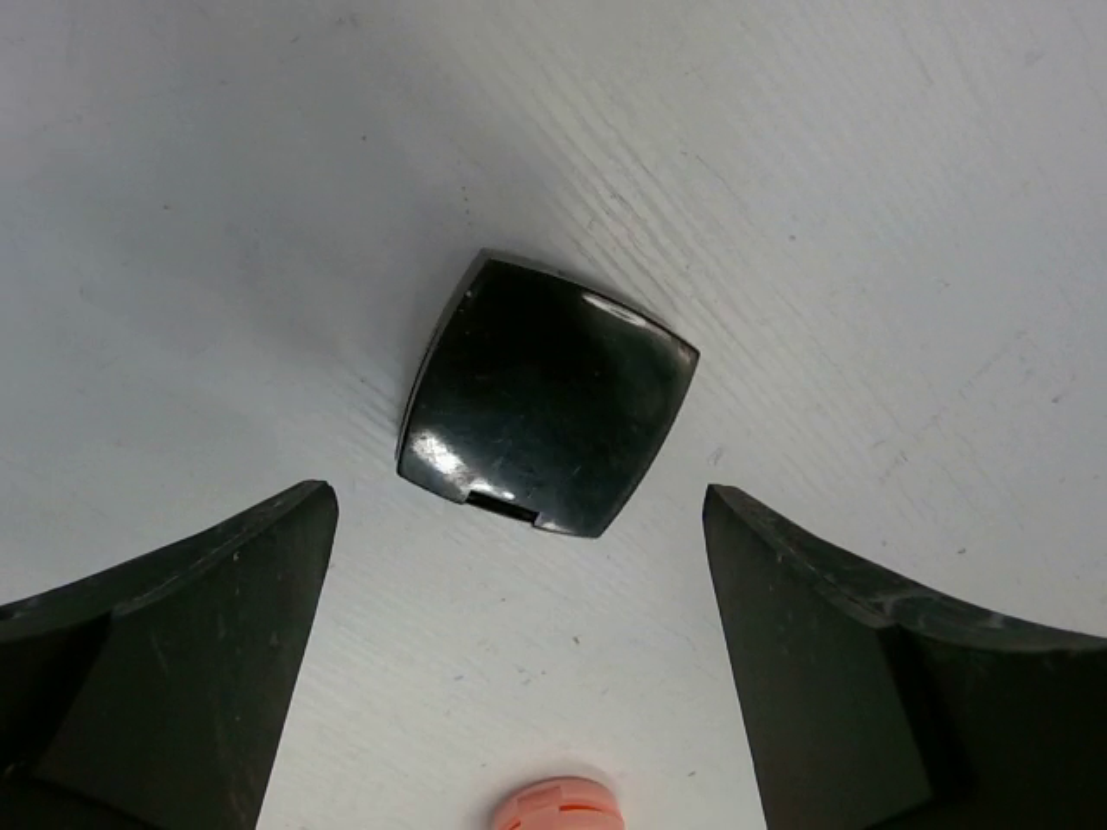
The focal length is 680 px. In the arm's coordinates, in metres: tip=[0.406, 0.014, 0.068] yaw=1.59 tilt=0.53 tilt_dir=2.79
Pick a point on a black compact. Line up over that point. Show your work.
Black compact: at (547, 393)
Where the gripper would land: (496, 440)
Gap right in the image ~ 0.013 m
Gap up in the image ~ 0.012 m
Image right, in the arm's axes = (cos(yaw), sin(yaw)) = (cos(1.59), sin(1.59)) = (-0.019, 1.000)
Image up, in the arm's axes = (-sin(yaw), cos(yaw)) = (-1.000, -0.019)
Move = gap right * image right + gap up * image up = 0.013 * (-0.019, 1.000) + 0.012 * (-1.000, -0.019) = (-0.012, 0.013) m
New position = tip + move = (0.406, 0.014) + (-0.012, 0.013) = (0.394, 0.027) m
Distance to move = sqrt((-0.012)**2 + 0.013**2) = 0.018 m
Lined up already (within 0.02 m)? 0.018 < 0.02, so yes
